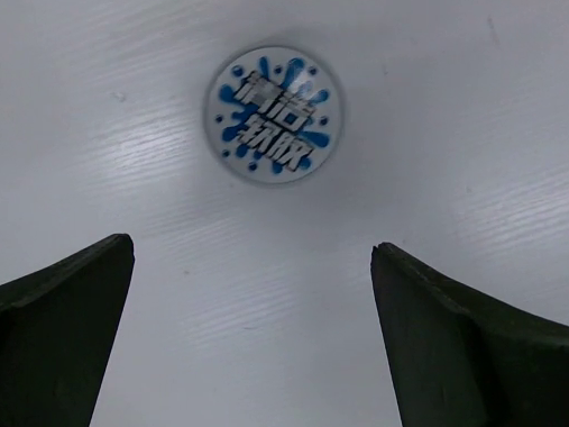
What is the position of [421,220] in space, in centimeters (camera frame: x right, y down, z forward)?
(8.7, 0.5, 28.4)

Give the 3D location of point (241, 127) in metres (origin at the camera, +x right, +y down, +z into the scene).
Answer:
(-0.019, -0.037, 0.190)

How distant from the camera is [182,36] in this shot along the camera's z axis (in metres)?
0.241

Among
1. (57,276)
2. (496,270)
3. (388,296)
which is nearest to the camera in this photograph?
(57,276)

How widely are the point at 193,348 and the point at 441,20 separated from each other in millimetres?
258

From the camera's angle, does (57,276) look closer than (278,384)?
Yes

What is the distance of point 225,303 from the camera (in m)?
0.294

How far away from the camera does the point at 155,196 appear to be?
269 mm

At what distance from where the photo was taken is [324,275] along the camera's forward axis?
0.291m

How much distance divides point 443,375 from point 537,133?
23.2 centimetres

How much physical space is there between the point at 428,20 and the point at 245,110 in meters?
0.131

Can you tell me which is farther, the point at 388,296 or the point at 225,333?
the point at 225,333

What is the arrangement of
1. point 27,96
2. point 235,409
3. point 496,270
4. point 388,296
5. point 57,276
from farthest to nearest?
point 235,409
point 496,270
point 27,96
point 388,296
point 57,276

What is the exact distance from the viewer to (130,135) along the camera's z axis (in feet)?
0.840

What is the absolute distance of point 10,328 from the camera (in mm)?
80

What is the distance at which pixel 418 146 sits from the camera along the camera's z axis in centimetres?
26.9

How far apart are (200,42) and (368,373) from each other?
0.807 ft

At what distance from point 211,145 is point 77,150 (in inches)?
4.43

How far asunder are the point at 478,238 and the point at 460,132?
72mm

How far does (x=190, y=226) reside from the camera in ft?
0.905

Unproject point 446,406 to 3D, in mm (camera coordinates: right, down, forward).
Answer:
(32, 38, 89)

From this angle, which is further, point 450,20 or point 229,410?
point 229,410

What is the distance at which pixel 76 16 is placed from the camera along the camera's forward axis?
23.5 cm
